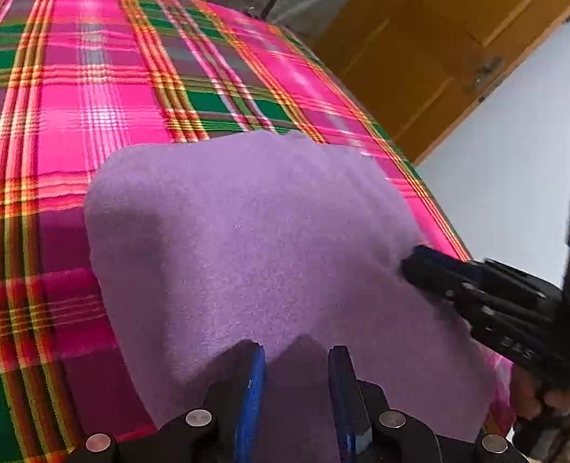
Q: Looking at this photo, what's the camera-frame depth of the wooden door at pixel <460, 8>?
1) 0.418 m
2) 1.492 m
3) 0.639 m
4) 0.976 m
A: 4)
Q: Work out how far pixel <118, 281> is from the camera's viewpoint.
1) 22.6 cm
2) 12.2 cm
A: 2)
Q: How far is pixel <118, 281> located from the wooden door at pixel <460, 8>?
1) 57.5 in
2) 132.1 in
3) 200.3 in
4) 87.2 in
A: 1)
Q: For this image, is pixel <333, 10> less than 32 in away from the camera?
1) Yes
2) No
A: 2)
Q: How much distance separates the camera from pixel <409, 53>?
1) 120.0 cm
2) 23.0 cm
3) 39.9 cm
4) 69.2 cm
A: 1)
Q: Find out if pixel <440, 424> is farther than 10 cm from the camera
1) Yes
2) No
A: 1)
